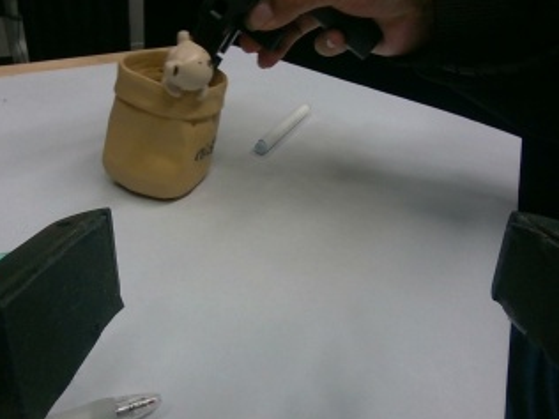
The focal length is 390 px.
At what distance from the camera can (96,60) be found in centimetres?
55.1

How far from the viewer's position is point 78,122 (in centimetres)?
33.8

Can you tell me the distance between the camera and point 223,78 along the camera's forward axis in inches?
10.33

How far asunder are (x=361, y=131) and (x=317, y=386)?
338 mm

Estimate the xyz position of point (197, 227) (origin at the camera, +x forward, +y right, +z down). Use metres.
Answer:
(0.246, -0.053, 0.011)

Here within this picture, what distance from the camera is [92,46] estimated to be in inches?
92.72

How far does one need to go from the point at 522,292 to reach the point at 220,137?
1.044 feet

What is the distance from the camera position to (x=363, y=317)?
208mm

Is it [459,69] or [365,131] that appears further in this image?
[365,131]

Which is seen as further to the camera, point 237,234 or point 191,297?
point 237,234

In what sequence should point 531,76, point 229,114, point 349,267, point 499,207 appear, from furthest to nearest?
point 229,114, point 499,207, point 531,76, point 349,267

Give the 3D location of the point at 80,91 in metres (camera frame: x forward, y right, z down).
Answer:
(0.401, -0.212, -0.126)

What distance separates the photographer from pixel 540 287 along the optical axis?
0.252 ft

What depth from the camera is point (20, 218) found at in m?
0.221

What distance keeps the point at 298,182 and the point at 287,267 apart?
0.352 feet

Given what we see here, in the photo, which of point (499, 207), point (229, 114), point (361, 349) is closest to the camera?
point (361, 349)

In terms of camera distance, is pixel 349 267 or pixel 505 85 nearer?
pixel 349 267

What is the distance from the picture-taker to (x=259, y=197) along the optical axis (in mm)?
289

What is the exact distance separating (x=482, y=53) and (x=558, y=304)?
0.784 feet

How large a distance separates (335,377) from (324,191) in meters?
0.168

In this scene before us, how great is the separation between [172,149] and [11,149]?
0.460ft

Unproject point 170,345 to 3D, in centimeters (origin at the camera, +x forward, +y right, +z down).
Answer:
(17.1, -4.9, 6.1)

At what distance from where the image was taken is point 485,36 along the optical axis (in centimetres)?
25.3
